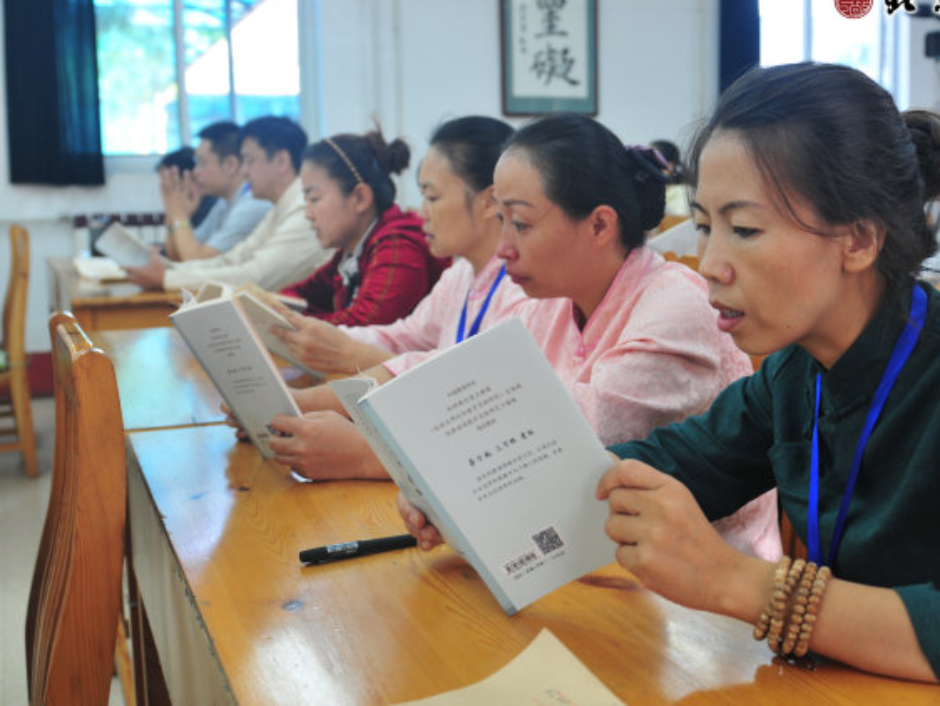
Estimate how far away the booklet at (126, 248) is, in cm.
358.0
